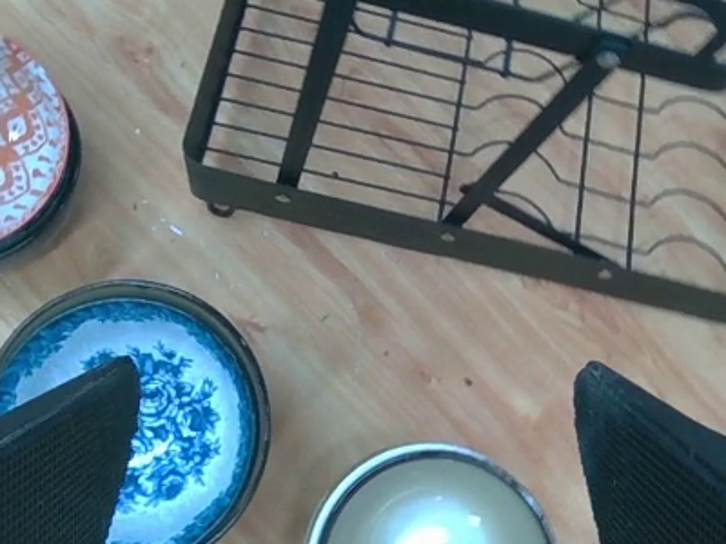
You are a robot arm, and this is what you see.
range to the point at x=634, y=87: 563 millimeters
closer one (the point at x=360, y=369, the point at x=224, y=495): the point at x=224, y=495
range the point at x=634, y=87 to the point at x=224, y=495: 410 millimeters
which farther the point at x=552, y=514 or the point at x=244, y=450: the point at x=552, y=514
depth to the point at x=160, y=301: 355 millimeters
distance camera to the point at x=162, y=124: 500 millimeters
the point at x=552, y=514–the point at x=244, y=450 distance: 213 millimeters
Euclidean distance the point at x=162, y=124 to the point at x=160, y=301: 184 millimeters
